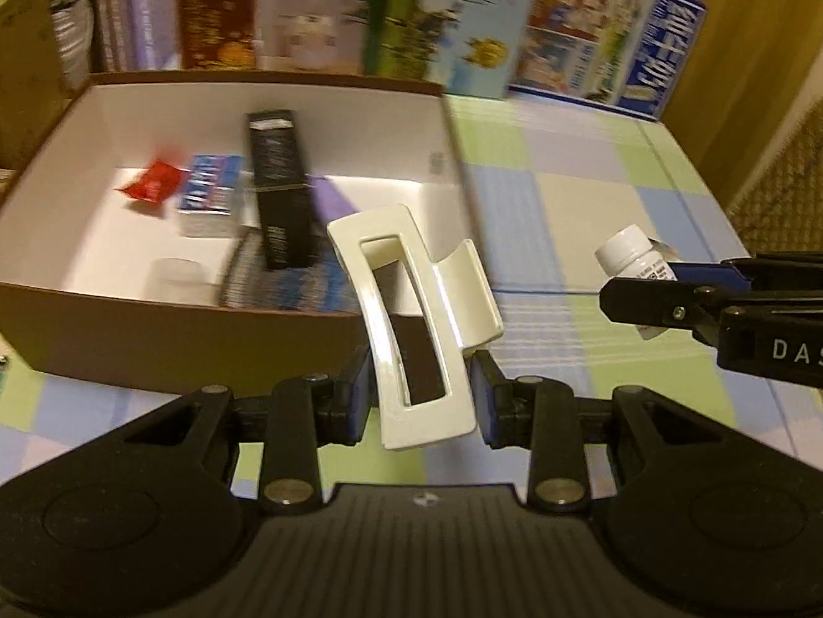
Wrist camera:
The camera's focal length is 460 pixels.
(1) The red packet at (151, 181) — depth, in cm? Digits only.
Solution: 38.2
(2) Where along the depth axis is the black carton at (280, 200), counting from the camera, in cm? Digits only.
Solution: 31.4
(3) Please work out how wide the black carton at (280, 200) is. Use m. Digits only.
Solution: 0.039
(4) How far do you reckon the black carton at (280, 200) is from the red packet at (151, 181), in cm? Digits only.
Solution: 17.4
